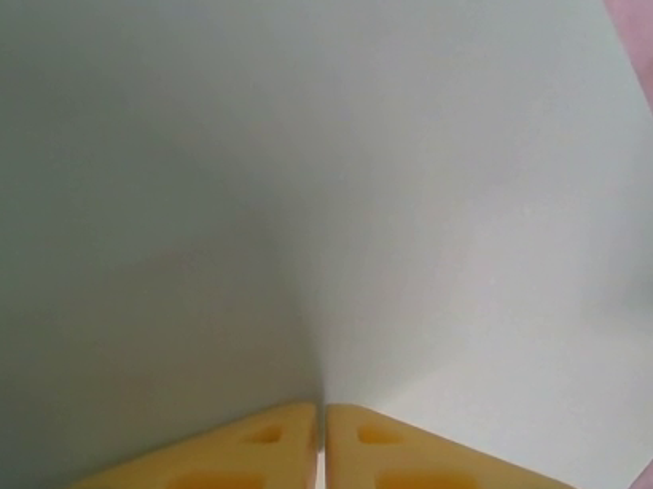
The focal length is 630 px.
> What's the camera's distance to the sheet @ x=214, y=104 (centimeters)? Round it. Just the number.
7
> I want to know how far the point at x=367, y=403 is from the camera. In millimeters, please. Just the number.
101
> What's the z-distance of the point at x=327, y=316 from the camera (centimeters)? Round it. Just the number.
9
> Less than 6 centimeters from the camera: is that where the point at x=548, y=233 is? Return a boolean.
false
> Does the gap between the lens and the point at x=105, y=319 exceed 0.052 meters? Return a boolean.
true
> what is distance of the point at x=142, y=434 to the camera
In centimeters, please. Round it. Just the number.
8
